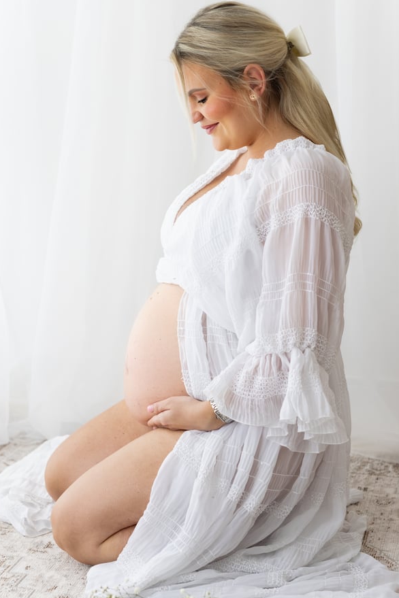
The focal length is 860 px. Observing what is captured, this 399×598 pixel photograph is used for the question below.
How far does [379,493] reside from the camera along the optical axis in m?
2.32

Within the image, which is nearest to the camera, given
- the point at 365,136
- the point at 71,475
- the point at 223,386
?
the point at 223,386

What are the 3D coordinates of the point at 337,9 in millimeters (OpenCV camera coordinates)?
(412, -866, 2560)

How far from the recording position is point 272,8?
8.53 feet

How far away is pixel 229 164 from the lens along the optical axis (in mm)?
2080

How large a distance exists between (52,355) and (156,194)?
63 cm

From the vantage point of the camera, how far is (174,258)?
6.32 ft

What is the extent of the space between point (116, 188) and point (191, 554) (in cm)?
138

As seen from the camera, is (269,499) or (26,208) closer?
(269,499)

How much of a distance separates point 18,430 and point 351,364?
111 centimetres

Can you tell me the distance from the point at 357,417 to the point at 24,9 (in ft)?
5.64

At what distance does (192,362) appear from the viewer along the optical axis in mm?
1824

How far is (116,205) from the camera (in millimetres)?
2775

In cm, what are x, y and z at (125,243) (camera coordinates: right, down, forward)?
(-24, -18, 278)

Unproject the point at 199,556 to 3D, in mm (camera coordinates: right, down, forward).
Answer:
(-1, 535, 1777)

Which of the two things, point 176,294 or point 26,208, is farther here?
point 26,208

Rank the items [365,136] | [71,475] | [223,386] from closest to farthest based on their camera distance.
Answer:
[223,386]
[71,475]
[365,136]

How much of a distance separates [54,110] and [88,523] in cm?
158

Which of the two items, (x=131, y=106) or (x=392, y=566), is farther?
(x=131, y=106)

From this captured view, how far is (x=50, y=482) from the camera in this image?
2.12 metres

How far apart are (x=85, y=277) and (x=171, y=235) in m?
0.90

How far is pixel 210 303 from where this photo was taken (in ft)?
5.95

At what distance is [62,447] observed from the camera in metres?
2.14
